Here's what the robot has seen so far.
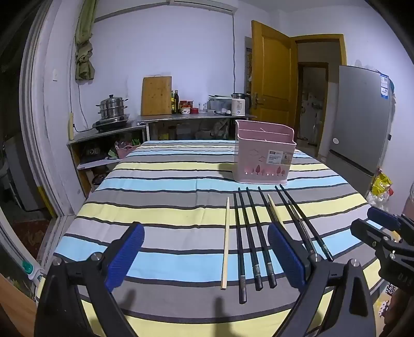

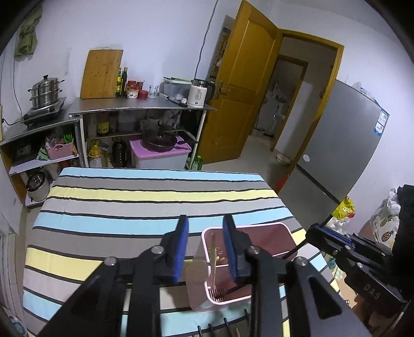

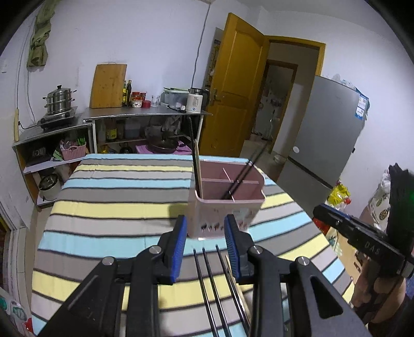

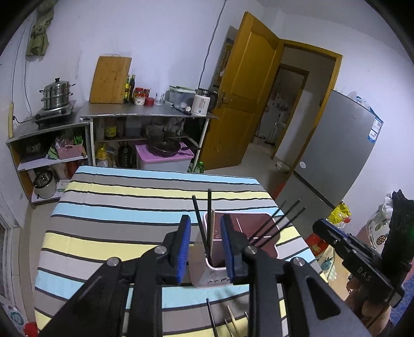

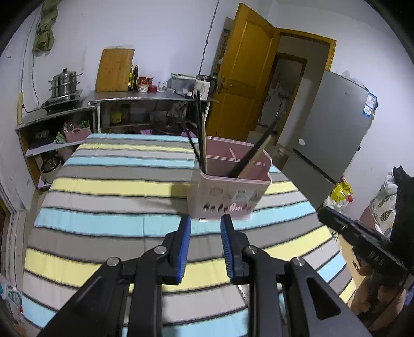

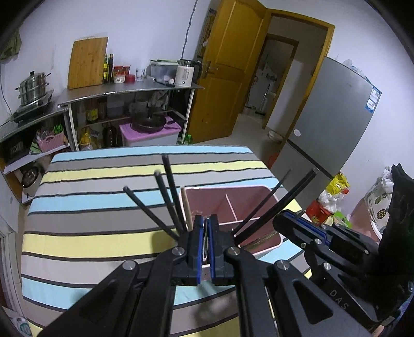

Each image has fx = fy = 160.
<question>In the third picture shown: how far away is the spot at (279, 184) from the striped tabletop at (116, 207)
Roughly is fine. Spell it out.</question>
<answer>one thousand three hundred thirty-nine millimetres</answer>
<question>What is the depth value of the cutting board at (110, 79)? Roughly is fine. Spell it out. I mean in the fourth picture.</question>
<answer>one thousand millimetres</answer>
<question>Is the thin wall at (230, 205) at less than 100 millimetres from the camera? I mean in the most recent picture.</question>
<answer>no</answer>
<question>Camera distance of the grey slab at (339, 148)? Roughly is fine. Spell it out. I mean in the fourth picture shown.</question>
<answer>eight hundred sixteen millimetres</answer>
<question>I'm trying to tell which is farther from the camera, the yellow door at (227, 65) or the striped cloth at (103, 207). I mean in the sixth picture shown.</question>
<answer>the yellow door</answer>
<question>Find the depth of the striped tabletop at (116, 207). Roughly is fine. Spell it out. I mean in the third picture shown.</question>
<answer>three hundred thirty-six millimetres</answer>
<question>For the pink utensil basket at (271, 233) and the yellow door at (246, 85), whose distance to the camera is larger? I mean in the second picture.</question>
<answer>the yellow door</answer>
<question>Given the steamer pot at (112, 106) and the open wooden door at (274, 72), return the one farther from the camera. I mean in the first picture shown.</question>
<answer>the open wooden door</answer>
